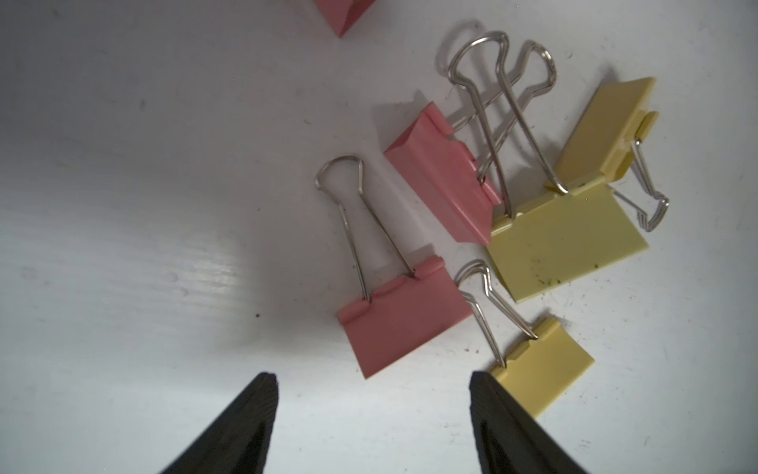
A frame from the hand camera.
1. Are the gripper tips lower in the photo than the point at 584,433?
No.
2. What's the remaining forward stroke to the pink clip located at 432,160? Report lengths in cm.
Approximately 3.4 cm.
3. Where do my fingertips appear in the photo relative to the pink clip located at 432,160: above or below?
Below.
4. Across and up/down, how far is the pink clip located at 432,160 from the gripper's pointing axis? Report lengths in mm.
21 mm right, 66 mm up.
